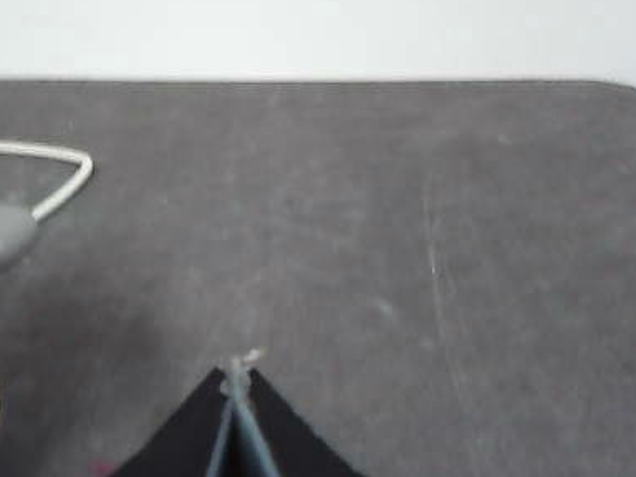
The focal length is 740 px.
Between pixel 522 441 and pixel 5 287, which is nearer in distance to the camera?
pixel 522 441

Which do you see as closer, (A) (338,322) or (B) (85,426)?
(B) (85,426)

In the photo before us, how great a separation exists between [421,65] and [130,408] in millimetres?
526

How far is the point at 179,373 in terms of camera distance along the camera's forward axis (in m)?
0.341

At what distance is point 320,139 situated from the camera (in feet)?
1.967

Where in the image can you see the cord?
(62, 196)

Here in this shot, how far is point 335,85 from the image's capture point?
0.729 meters

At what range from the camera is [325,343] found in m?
0.368

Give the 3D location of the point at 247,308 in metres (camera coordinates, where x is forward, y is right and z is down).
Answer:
(0.390, -0.037, 0.037)

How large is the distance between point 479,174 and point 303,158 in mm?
128

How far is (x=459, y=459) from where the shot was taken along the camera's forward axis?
30.9cm

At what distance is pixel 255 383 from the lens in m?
0.123

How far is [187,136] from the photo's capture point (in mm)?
592

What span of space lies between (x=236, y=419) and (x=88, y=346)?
10.34 inches

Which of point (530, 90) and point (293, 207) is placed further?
point (530, 90)

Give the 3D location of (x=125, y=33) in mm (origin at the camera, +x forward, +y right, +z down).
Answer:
(696, -183, -195)

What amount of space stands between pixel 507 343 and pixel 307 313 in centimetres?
10.0

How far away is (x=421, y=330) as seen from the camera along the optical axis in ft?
1.257
